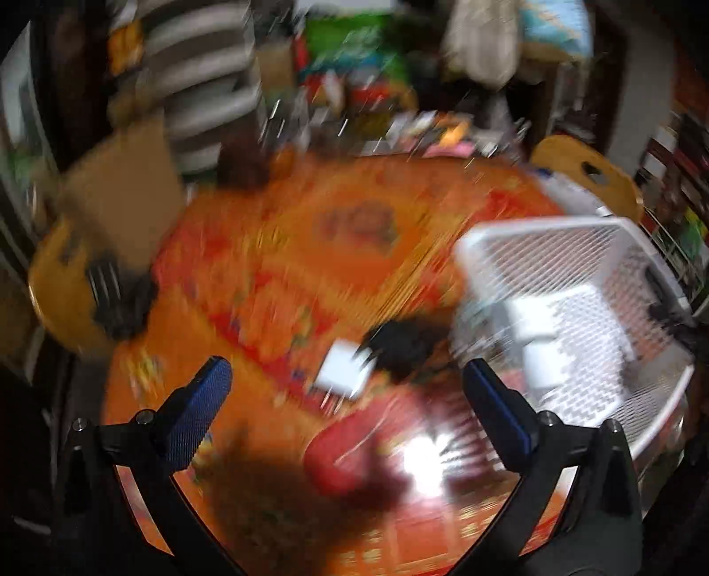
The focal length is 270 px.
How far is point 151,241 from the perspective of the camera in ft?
1.411

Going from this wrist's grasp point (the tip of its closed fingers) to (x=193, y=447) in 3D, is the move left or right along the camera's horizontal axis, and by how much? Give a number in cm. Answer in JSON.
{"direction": "left", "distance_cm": 5.3}

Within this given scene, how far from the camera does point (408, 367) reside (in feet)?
0.871

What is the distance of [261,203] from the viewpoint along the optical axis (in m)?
0.514

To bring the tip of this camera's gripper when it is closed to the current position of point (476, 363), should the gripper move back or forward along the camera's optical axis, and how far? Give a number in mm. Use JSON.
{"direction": "back", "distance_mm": 27}

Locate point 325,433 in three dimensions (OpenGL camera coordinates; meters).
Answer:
(-0.021, -0.156, -0.246)

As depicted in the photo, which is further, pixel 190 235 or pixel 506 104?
pixel 506 104

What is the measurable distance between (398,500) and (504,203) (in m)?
0.556

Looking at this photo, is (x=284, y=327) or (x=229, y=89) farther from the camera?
(x=229, y=89)

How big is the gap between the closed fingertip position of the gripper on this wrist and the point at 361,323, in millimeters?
200

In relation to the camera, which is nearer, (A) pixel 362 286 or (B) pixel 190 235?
(A) pixel 362 286

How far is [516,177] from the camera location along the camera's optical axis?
579mm

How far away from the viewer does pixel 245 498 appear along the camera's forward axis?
0.197 meters

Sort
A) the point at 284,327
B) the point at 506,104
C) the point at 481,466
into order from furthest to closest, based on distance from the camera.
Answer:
the point at 506,104, the point at 284,327, the point at 481,466

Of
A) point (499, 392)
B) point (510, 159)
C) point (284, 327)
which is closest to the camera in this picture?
point (499, 392)

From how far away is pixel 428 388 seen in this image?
0.271 meters

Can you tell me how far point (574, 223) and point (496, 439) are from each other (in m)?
0.278

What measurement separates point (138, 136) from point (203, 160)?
0.219m

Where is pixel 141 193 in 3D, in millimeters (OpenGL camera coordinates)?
(-380, 161, -383)

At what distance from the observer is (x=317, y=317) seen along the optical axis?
13.35 inches

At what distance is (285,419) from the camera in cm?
25.6

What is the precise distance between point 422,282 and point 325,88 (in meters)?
1.027

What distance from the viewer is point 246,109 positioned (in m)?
0.527

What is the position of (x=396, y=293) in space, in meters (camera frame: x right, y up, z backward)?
(0.066, -0.017, -0.356)

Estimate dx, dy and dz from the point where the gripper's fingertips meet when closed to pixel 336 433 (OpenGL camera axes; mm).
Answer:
(-10, -120, -116)

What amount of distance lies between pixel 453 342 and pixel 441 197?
320 mm

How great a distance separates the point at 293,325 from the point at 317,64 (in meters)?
1.163
